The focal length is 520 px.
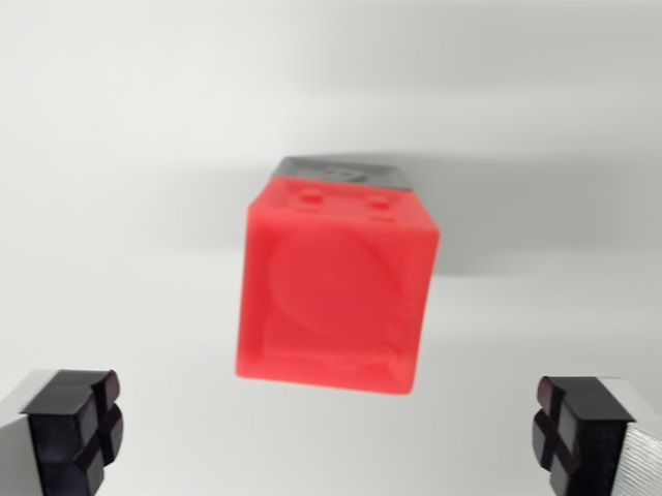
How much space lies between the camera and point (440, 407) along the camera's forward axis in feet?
0.927

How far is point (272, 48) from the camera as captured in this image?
232 mm

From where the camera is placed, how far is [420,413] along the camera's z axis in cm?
28.4

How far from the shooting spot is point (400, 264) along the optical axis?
0.488 ft

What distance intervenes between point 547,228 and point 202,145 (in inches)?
6.66

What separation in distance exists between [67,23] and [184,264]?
118mm

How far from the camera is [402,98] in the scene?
238 millimetres

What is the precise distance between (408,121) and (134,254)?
14.7cm

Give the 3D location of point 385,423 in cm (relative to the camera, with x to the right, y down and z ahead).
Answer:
(2.5, 9.5, 28.6)

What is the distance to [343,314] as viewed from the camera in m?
0.152

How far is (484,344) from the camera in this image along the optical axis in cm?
27.2

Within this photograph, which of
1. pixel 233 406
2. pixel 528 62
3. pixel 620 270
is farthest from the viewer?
pixel 233 406

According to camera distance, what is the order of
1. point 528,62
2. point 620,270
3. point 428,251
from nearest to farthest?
point 428,251 → point 528,62 → point 620,270

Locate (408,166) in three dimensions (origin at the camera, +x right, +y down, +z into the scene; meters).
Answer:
(0.032, -0.039, 0.246)

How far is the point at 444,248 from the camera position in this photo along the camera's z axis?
0.258 metres

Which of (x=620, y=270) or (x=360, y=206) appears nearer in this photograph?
(x=360, y=206)

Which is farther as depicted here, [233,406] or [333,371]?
[233,406]

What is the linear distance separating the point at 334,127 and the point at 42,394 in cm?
17.2

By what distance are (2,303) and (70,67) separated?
0.124 m

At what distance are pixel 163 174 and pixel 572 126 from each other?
0.191 m

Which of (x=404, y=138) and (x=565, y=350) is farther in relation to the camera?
(x=565, y=350)

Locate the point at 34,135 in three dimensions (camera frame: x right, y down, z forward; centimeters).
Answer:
(-14.1, -5.3, 24.4)

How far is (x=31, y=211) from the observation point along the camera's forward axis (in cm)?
25.4
